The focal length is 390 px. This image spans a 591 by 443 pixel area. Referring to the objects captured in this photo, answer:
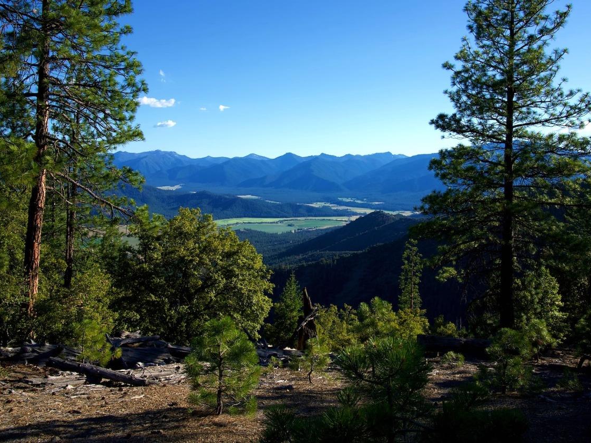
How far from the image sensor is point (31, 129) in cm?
1045

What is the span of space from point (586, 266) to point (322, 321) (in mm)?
29664

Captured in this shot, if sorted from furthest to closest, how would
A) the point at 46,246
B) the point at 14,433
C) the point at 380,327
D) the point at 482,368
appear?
the point at 46,246 → the point at 380,327 → the point at 482,368 → the point at 14,433

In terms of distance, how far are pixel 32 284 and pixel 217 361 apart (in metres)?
8.12

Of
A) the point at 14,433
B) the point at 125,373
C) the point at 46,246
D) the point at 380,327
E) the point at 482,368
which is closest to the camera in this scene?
the point at 14,433

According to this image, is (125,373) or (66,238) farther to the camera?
(66,238)

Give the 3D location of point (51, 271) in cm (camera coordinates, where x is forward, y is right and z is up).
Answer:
(1579, -931, -192)

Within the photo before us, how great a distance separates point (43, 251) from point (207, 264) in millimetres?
6482

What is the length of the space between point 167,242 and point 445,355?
44.2 ft

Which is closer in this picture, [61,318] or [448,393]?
[448,393]

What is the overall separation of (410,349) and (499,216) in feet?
32.1

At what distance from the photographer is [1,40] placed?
867 centimetres

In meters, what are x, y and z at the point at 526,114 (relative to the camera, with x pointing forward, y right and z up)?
(11.35, 6.98, 3.24)

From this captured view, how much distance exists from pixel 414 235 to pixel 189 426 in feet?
28.2

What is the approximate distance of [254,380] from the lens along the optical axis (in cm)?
601

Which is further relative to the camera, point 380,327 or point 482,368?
point 380,327

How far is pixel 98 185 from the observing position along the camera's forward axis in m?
11.9

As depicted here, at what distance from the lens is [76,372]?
8.73 m

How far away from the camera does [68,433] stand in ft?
18.7

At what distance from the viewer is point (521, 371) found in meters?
7.34

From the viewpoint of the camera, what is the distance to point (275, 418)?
3337mm

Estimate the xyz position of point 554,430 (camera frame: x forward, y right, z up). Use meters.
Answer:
(5.78, 4.02, -3.24)

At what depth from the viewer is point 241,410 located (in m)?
6.03
